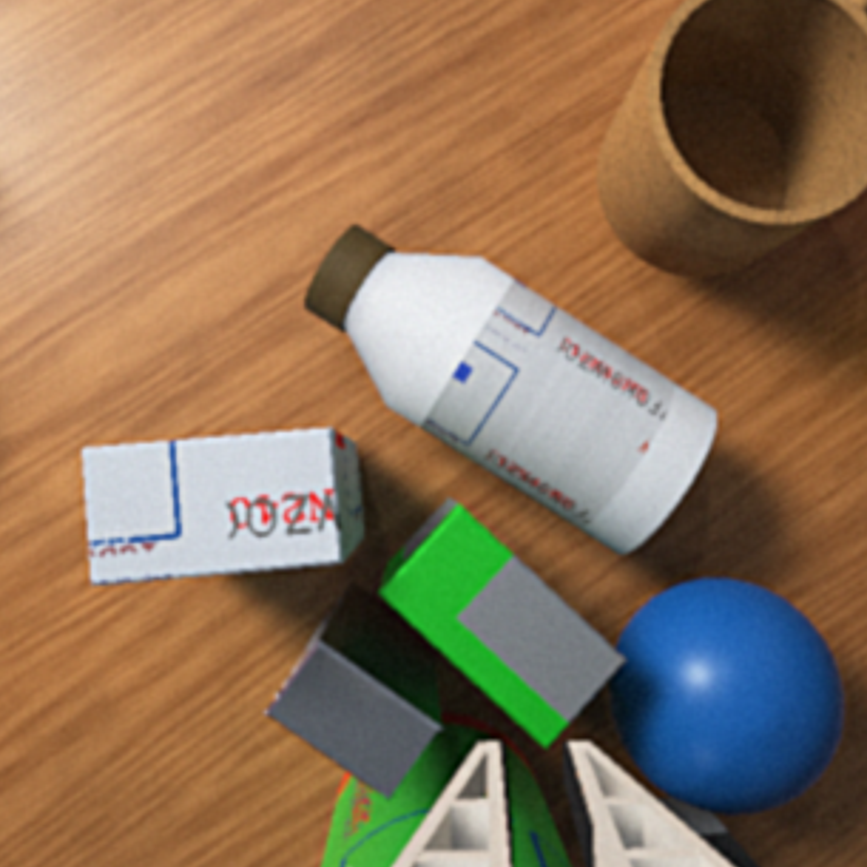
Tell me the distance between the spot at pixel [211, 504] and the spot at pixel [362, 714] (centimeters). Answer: 5.8 centimetres
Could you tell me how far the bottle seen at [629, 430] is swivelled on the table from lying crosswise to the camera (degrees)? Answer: 33 degrees
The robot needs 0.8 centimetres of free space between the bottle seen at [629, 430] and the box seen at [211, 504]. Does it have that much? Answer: yep
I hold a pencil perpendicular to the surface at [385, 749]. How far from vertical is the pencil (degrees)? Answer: 0 degrees
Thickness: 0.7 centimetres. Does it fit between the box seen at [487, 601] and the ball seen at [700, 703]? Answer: yep
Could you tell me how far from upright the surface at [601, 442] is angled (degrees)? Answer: 80 degrees
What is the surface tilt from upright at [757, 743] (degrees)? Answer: 80 degrees
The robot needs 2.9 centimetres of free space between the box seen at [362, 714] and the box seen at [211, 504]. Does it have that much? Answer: nope
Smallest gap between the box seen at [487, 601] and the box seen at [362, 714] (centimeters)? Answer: 0.8 centimetres
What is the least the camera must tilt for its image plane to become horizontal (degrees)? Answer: 3 degrees
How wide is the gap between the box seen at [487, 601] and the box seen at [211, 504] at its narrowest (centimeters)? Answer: 1.2 centimetres
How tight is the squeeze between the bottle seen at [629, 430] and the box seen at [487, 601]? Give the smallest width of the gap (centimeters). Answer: 1.3 centimetres
